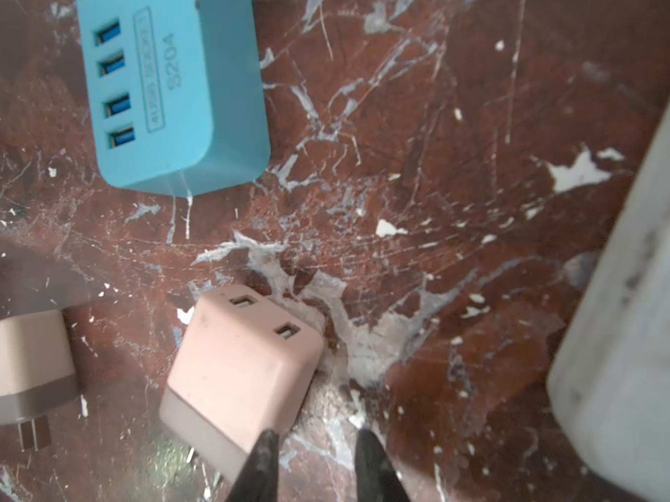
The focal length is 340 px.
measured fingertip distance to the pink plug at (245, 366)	1 inch.
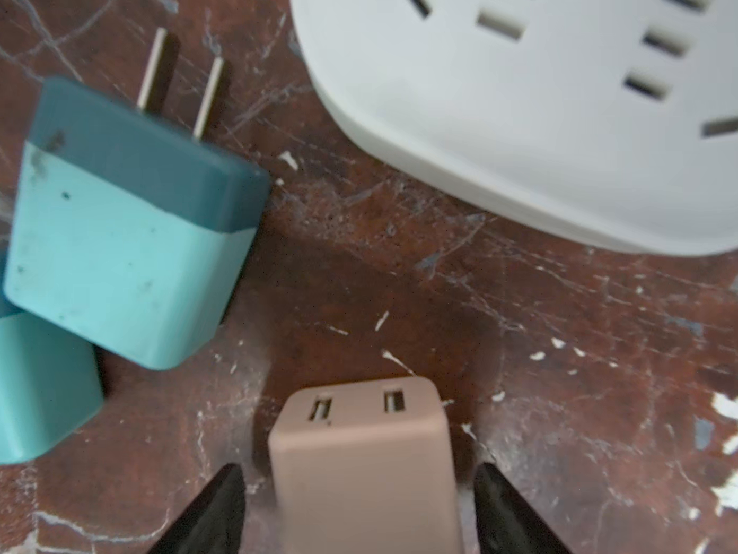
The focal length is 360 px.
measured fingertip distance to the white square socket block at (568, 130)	4 inches.
